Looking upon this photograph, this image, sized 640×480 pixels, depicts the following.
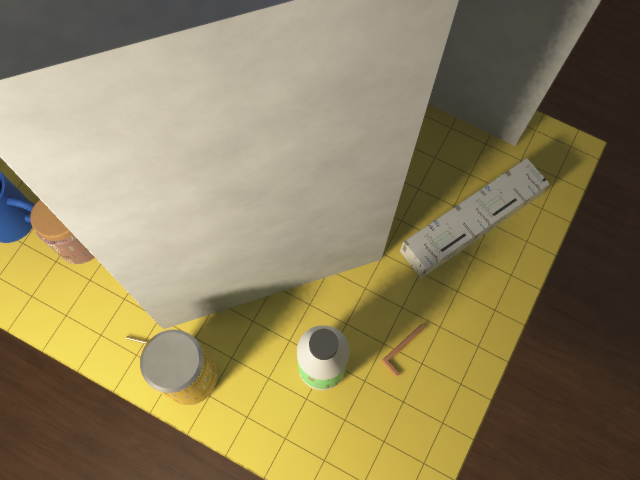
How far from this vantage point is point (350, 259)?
0.849m

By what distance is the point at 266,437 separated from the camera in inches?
32.32

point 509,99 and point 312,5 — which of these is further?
point 509,99

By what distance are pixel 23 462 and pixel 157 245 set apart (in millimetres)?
1148

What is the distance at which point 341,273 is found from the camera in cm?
88.8

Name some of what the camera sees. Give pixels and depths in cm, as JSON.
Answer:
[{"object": "bottle", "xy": [322, 357], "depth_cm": 70.7}, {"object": "can", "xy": [178, 367], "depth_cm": 72.6}]

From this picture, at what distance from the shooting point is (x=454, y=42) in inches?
32.55

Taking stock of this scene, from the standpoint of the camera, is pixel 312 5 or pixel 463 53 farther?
pixel 463 53

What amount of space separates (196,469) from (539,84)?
3.655 feet

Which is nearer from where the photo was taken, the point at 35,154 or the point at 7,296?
the point at 35,154

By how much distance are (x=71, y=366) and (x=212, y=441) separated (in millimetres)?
194

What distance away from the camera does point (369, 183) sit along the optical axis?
64.2 cm

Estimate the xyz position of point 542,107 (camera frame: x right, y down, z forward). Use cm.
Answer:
(58.0, -34.5, 183.4)

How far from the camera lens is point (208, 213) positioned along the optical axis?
1.923 ft

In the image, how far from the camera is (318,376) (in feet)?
2.439

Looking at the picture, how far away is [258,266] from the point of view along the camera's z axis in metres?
0.758

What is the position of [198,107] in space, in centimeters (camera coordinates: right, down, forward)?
(-7.5, -8.2, 43.4)

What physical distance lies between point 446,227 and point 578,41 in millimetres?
1278
